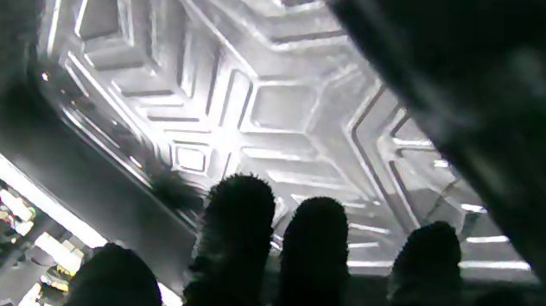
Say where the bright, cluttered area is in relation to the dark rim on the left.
Outside the rim, at the lower left

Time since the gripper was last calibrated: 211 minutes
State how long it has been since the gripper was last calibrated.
It has been 211 minutes since the gripper was last calibrated.

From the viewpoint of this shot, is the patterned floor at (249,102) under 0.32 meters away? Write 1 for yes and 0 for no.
1

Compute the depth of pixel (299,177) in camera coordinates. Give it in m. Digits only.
0.237

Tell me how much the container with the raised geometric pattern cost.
I can't tell what it cost from the photo.

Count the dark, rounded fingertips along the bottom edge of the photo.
There are four dark fingertips along the bottom edge.

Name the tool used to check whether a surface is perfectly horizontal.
A spirit level is used to check whether a surface is horizontal.

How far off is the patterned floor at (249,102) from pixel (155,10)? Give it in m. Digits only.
0.052

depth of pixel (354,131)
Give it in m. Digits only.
0.185

